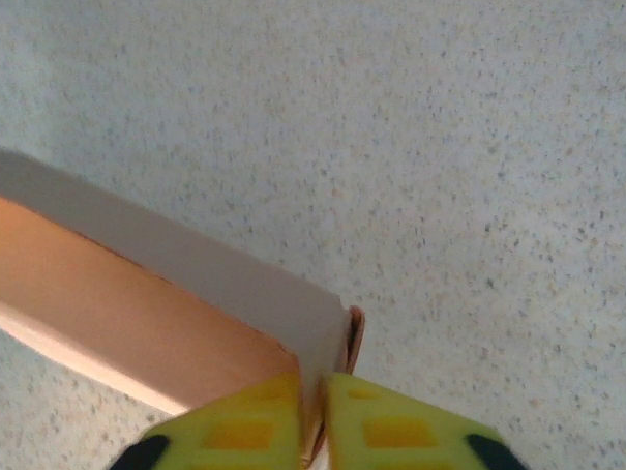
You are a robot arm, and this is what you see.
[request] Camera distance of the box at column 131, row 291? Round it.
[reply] 4 inches.
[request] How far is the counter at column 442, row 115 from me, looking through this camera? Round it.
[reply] 10 inches.
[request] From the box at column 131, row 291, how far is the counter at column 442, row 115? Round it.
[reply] 9 inches.
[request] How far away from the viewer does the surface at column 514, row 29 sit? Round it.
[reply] 11 inches.
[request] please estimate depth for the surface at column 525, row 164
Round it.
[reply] 9 inches.
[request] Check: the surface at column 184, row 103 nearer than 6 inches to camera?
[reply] No.
